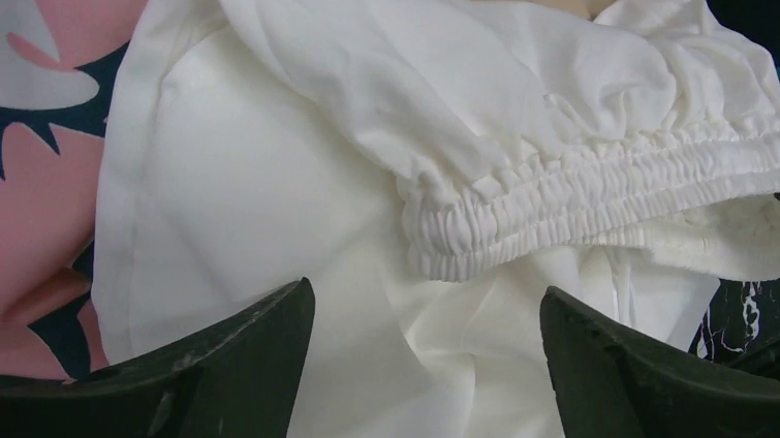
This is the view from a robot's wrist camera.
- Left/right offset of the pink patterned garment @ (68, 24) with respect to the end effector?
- My estimate is 109 mm to the left.
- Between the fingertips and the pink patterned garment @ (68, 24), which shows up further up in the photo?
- In the photo, the pink patterned garment @ (68, 24) appears further up.
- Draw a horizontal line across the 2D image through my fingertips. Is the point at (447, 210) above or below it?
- In the 2D image, the point at (447, 210) is above the fingertips.
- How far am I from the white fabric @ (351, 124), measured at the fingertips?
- About 58 mm straight-line.
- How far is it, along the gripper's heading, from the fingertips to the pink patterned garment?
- Still 55 mm.
